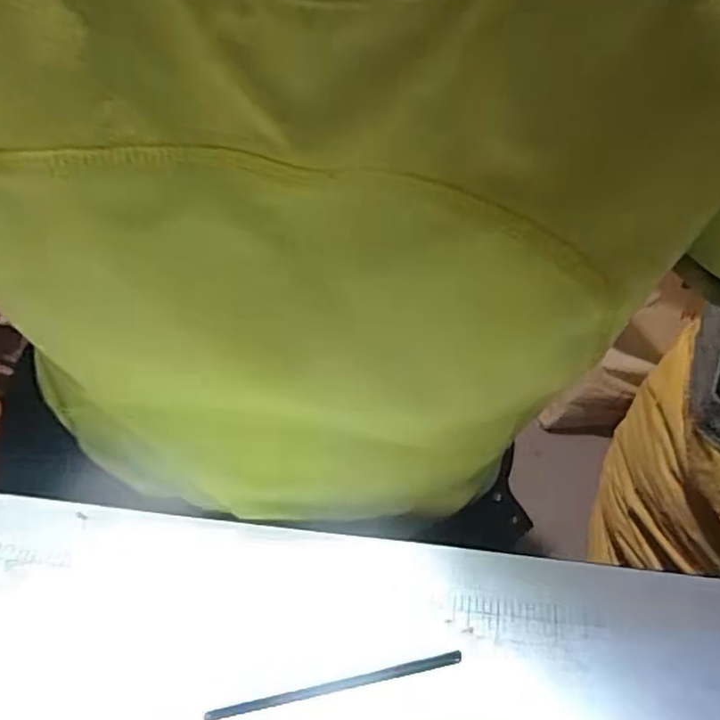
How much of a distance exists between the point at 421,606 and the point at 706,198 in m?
0.196

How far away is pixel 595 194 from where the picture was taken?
0.179m

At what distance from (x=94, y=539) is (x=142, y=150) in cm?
18.6

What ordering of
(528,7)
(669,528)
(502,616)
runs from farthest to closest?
1. (669,528)
2. (502,616)
3. (528,7)

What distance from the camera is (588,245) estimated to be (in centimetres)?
18.5

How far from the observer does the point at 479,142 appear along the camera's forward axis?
181 mm

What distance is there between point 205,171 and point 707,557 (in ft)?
2.106

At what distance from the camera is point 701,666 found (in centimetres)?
24.3

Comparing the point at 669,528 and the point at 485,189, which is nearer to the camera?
the point at 485,189

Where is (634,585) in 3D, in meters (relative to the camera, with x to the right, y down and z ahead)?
(0.123, 0.101, 0.267)

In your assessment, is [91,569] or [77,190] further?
[91,569]

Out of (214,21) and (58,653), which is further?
(58,653)

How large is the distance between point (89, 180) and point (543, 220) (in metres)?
0.125

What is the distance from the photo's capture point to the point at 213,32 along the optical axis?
0.550ft

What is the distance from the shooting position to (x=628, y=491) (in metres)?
0.780

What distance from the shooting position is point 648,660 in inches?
9.76

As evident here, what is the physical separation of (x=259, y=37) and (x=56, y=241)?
0.262 ft

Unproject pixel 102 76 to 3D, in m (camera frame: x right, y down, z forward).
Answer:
(-0.062, -0.069, 0.174)

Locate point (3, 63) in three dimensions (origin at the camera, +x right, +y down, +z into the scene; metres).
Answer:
(-0.082, -0.069, 0.171)

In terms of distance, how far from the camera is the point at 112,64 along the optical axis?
173 millimetres

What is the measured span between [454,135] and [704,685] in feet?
0.771

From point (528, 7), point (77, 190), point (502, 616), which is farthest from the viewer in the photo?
point (502, 616)

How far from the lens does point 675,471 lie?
2.112ft
